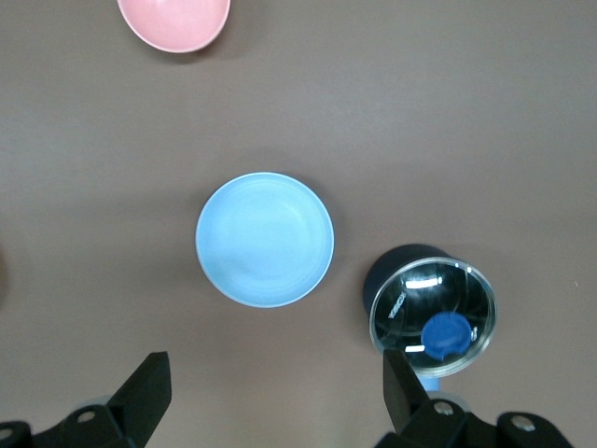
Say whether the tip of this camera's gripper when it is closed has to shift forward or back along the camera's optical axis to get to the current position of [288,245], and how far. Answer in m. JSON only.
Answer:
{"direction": "forward", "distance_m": 0.387}

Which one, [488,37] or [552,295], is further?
[552,295]

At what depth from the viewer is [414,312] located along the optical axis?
49.0 centimetres

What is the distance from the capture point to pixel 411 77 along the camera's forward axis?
1.651ft

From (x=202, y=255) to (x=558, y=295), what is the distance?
560 mm

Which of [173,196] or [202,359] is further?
[202,359]

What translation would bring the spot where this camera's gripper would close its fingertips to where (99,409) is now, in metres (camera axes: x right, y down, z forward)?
(-0.050, -0.004, -0.056)

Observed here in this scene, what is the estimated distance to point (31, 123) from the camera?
0.516 meters

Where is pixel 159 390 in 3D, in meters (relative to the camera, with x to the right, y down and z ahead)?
(-0.054, 0.063, 0.138)

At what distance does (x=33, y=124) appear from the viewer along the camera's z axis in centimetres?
51.6

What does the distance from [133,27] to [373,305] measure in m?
0.477

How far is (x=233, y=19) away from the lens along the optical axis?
0.488 m

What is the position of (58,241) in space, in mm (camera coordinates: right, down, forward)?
(-374, 24, 552)

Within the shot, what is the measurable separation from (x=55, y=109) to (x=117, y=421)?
54.8 cm

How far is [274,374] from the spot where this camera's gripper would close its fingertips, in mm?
478

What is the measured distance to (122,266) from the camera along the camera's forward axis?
561 millimetres

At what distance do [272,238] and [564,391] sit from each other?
56.0cm

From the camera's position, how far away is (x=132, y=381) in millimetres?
123

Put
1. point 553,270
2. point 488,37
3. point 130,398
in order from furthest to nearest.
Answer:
point 553,270, point 488,37, point 130,398

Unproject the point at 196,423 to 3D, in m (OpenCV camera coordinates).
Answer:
(-0.181, 0.343, 0.621)

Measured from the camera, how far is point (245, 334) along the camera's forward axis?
0.587m

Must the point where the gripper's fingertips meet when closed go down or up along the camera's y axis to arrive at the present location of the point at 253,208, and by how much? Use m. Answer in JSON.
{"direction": "up", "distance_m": 0.085}

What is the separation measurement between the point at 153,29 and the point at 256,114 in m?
0.172

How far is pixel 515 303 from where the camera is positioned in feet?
1.883

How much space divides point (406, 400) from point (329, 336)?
489 millimetres

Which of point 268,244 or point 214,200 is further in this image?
point 268,244

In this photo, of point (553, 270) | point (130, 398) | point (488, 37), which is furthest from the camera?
point (553, 270)
